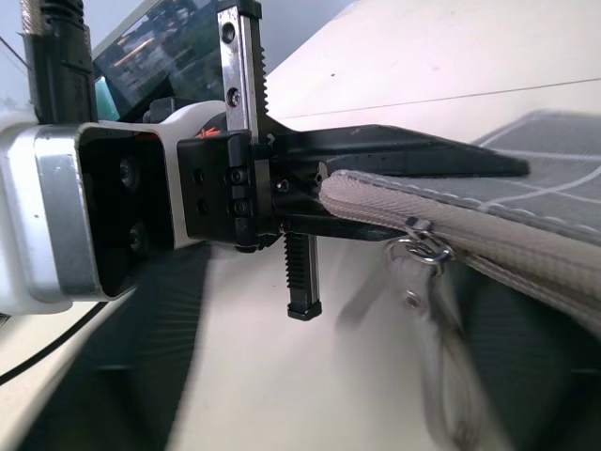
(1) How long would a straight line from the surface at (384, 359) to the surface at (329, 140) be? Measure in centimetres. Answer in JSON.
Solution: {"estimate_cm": 9.4}
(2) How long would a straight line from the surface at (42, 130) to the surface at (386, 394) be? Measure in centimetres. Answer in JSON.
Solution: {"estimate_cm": 13.9}
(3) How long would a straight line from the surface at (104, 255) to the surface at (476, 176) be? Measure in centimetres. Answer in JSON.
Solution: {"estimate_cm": 9.3}
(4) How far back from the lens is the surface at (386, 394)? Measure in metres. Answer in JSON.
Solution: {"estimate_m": 0.142}
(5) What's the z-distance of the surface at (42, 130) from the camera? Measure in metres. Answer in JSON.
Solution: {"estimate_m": 0.080}
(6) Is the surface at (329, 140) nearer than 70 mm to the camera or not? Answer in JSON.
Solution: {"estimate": false}
